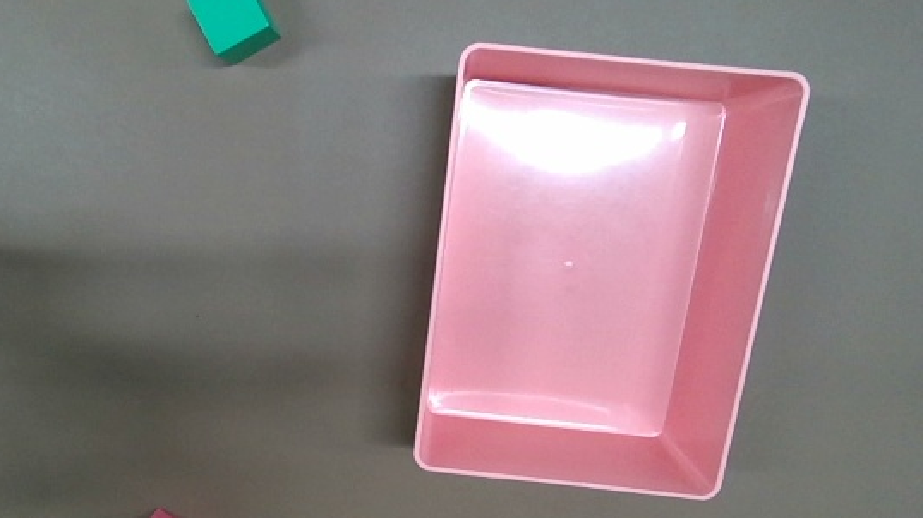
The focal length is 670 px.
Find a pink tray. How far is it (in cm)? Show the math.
Pixel: (760, 285)
Endpoints: (587, 485), (635, 59)
Size in pixels = sqrt((635 - 587)^2 + (485 - 59)^2) = 429 px
Physical size ≈ 32.9 cm
Distance from the camera = focal length * physical size / size in pixels = 670 * 32.9 / 429 = 51.4 cm
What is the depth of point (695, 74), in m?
0.479
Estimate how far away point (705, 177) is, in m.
0.561
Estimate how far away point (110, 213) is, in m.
0.598
